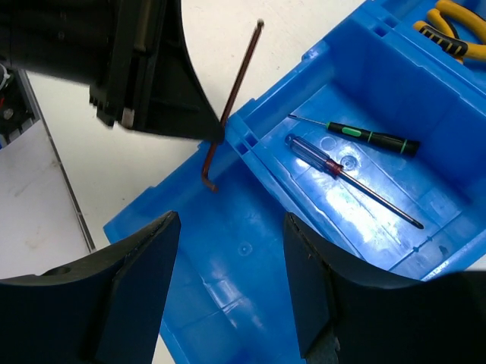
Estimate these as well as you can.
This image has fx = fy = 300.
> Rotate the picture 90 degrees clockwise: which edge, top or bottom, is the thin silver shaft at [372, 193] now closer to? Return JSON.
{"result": "bottom"}
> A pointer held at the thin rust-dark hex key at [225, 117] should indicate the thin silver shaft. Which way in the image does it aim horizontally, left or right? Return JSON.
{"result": "right"}
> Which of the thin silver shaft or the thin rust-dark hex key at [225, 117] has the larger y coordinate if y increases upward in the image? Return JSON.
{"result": "the thin rust-dark hex key"}
